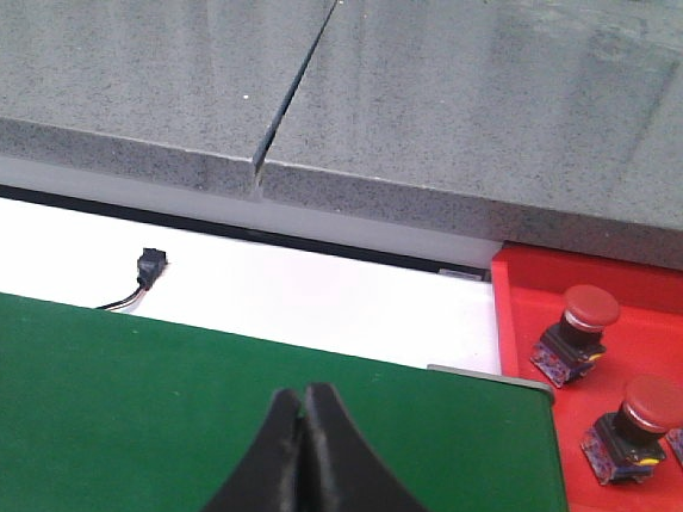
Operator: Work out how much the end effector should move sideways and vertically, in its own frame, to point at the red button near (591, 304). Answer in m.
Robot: 0.199 meters right; 0.094 meters down
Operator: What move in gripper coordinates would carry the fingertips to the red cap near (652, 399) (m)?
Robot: 0.207 meters right; 0.124 meters down; 0.209 meters forward
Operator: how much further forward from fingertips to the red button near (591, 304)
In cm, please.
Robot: roughly 28.1 centimeters
